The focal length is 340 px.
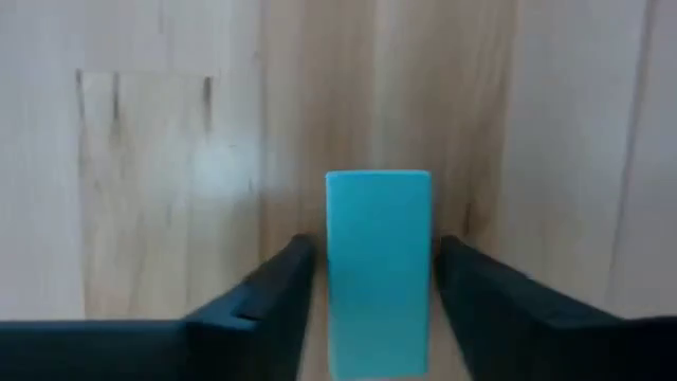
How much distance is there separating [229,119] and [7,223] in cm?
7.2

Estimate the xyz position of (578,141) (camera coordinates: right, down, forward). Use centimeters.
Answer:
(7.8, -1.7, 11.2)

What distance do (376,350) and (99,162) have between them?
0.316 feet

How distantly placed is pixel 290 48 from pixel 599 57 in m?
0.098

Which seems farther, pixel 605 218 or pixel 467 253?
pixel 605 218

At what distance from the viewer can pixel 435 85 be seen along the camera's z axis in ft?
0.346

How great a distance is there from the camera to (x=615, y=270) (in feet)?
0.387

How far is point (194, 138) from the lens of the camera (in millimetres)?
101

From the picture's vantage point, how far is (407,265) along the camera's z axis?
93 millimetres

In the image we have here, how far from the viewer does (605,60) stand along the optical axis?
0.109 m

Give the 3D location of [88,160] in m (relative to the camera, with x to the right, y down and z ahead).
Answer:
(-0.074, -0.010, 0.099)

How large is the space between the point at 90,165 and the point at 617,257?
0.568ft

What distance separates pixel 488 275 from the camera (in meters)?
0.075

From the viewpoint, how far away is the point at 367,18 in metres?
0.102

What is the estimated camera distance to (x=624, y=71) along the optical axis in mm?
110
